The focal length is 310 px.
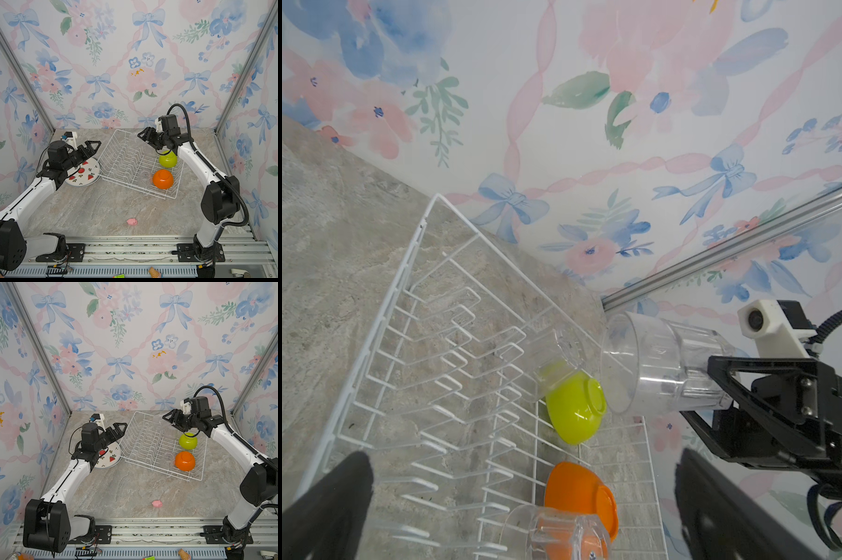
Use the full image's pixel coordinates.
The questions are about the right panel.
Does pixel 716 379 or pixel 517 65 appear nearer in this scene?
pixel 716 379

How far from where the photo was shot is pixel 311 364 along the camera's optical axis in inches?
9.86

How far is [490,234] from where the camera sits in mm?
572

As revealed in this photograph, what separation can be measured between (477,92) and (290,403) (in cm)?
36.9

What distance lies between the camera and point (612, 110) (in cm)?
46.0

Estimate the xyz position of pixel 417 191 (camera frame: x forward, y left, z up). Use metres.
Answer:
(0.452, 0.220, 0.124)

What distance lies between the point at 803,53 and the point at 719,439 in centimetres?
48.4

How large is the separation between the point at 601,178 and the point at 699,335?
1.171ft

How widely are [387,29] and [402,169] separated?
0.545 ft

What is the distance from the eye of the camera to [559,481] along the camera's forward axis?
0.40m

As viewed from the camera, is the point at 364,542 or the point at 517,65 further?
the point at 517,65

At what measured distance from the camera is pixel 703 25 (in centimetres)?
40.1

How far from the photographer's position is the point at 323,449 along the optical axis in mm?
153

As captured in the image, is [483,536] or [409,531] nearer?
[409,531]

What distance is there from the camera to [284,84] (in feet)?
1.03

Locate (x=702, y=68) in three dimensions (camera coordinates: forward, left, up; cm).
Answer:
(44.6, -18.1, 26.0)

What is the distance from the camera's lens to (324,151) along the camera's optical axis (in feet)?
1.13
